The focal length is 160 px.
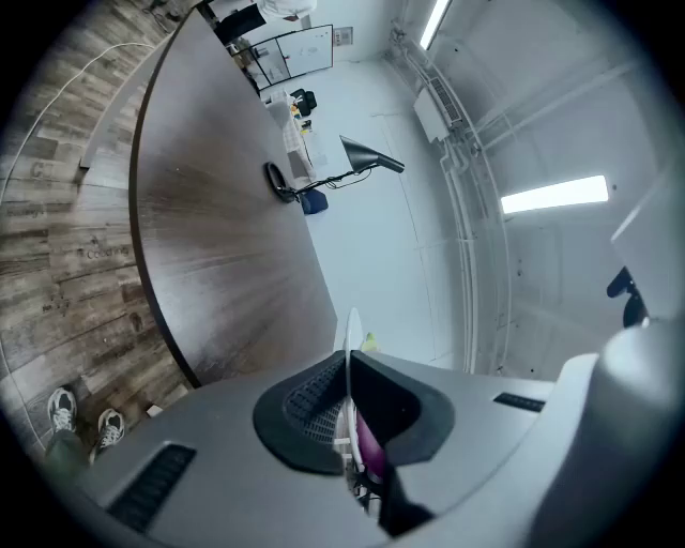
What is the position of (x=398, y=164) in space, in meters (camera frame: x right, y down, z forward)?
(0.233, -0.464, 0.599)

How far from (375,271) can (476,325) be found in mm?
2110

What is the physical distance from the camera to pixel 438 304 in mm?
2826

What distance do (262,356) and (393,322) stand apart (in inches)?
114.95

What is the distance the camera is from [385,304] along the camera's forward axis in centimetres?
281.1

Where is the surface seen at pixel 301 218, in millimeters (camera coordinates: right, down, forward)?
(-220, -274, 789)

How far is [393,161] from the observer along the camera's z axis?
0.582 metres

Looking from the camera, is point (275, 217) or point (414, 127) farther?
point (414, 127)

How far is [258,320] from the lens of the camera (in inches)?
10.99

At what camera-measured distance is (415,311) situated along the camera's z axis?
2.841 m

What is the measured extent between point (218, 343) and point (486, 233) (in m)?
3.413

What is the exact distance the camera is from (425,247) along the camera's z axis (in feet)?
8.745

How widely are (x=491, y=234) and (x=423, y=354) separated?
2.644 metres

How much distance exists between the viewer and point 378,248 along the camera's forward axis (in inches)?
104.98

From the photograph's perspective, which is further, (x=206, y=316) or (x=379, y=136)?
(x=379, y=136)

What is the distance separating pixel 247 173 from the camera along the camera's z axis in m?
0.348
